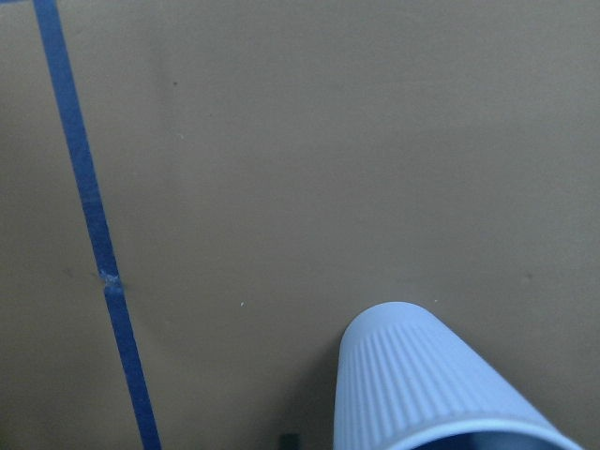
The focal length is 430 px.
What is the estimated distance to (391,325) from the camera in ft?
0.64

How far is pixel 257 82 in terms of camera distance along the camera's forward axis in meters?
0.20

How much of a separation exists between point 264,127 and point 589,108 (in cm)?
15.1

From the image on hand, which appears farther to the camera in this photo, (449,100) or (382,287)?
(382,287)

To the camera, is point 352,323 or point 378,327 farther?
point 352,323

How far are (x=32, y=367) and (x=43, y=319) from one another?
3.0 centimetres

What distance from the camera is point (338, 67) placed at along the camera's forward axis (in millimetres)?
196

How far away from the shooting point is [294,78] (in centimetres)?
19.7

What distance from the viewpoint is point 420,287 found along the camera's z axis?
0.727ft

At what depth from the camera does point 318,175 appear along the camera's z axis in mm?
207

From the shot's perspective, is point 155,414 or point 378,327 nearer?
point 378,327

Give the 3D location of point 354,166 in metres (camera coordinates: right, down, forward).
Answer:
(0.026, -0.029, 0.207)

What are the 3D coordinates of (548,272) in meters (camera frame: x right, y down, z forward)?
(0.126, 0.023, 0.220)

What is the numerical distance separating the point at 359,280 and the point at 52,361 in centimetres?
16.7

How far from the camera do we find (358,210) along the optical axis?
0.21 meters

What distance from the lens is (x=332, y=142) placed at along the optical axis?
0.20m

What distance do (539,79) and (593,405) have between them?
0.18 meters

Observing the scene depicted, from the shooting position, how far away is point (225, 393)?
9.26 inches

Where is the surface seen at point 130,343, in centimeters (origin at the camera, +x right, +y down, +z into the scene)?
(-8.8, 6.1, 22.7)

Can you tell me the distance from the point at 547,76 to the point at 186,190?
0.17m

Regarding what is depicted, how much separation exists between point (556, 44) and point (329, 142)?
0.362 ft
